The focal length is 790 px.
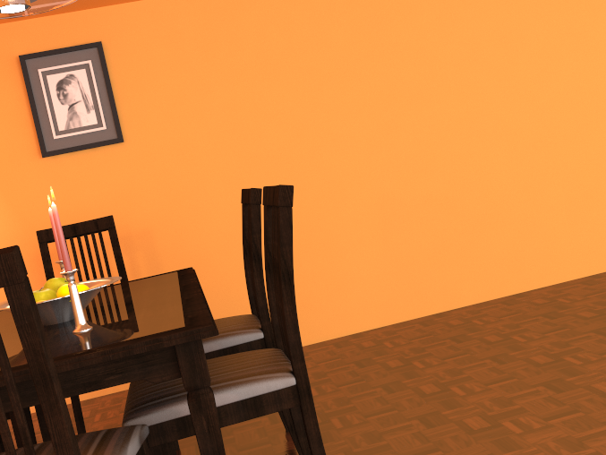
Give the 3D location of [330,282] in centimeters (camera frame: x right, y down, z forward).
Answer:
(13, 26, 379)

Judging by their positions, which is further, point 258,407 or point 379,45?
point 379,45

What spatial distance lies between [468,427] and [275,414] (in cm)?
78

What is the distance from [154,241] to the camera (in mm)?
3639

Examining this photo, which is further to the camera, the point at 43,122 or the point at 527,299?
the point at 527,299

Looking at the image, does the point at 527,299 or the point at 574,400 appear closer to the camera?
the point at 574,400

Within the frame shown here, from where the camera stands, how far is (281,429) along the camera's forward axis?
2.61 metres

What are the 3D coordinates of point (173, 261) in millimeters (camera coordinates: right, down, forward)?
(-597, 159, 3657)

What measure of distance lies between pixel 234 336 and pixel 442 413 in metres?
0.71

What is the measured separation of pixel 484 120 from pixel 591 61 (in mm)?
639

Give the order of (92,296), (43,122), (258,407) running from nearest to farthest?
(258,407)
(92,296)
(43,122)

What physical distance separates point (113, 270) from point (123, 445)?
7.44 feet

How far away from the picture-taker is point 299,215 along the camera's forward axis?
375 centimetres

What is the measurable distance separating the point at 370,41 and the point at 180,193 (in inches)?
45.3

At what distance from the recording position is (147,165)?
3621 millimetres

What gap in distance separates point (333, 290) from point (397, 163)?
685 mm

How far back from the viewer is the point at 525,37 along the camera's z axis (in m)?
3.91

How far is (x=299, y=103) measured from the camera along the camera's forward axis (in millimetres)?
3728

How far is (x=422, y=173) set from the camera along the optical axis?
3843 mm

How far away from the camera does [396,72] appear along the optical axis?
3.80 m

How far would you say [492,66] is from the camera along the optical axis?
3884 mm

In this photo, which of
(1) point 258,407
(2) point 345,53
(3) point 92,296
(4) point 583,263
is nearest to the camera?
(1) point 258,407

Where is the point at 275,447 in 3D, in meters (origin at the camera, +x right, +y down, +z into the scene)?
(-0.09, 0.68, 2.46)
